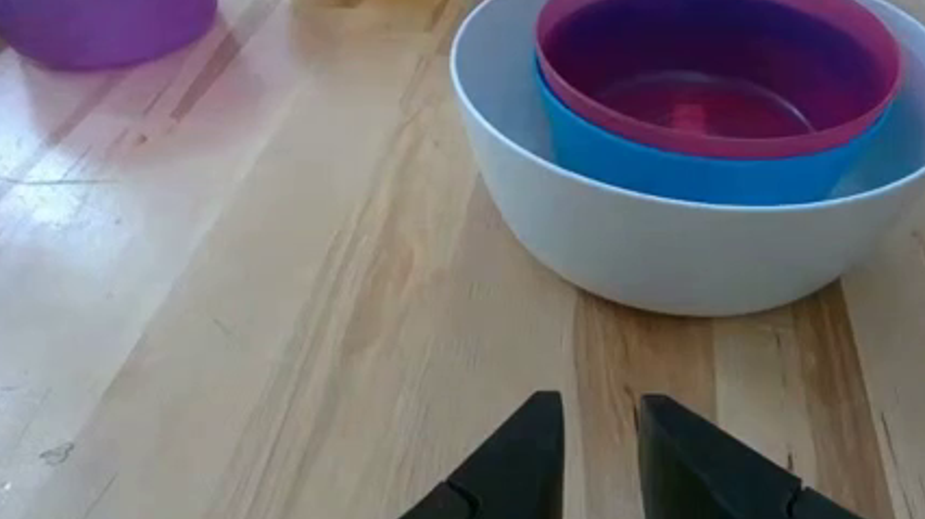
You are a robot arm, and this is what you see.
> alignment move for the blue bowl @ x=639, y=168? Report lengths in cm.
1.7 cm right, then 2.6 cm up
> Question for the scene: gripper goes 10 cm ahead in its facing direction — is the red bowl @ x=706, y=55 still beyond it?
yes
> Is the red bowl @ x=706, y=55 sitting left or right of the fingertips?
right
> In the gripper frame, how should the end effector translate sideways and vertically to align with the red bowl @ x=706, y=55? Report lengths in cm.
5.5 cm right, then 5.7 cm up
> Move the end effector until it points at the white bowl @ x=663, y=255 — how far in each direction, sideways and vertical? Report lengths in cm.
2.2 cm right, then 0.6 cm up
